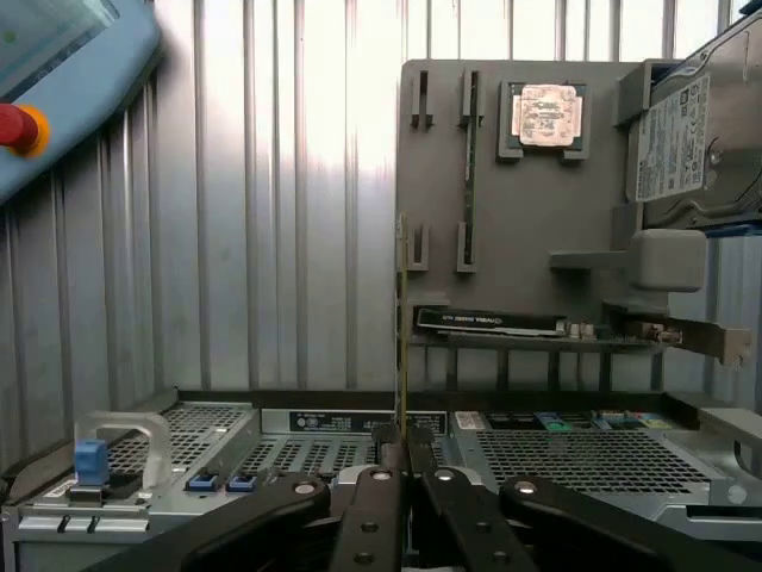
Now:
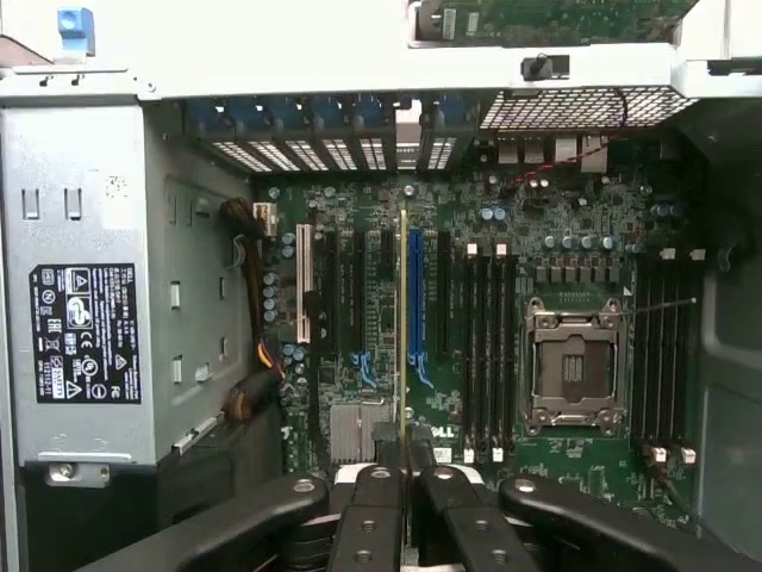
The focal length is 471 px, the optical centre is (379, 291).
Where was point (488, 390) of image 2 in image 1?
out of view
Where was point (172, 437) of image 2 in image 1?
out of view
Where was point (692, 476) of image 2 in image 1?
out of view
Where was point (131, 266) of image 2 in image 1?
out of view
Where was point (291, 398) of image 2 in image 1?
out of view
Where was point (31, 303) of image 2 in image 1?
out of view
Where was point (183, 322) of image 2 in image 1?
out of view
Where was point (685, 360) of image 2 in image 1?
out of view
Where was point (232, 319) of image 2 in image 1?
out of view
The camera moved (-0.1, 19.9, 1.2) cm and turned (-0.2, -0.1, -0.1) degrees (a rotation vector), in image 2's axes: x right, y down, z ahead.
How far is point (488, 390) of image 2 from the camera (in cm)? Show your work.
Same point in image 1: out of view, so can't triangulate
Depth by eye ~ 34.8 cm
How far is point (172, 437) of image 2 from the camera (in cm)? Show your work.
Same point in image 1: out of view, so can't triangulate
Depth by eye ~ 23.2 cm
